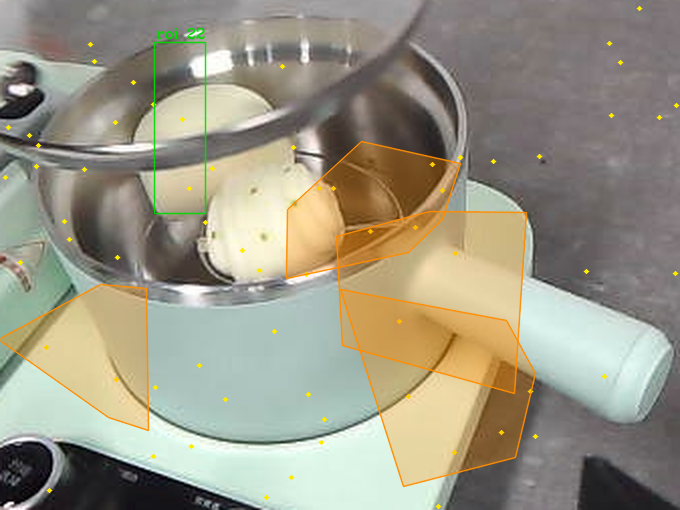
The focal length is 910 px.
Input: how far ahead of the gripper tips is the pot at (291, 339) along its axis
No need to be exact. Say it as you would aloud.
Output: seven inches
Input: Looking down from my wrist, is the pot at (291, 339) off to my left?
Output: yes
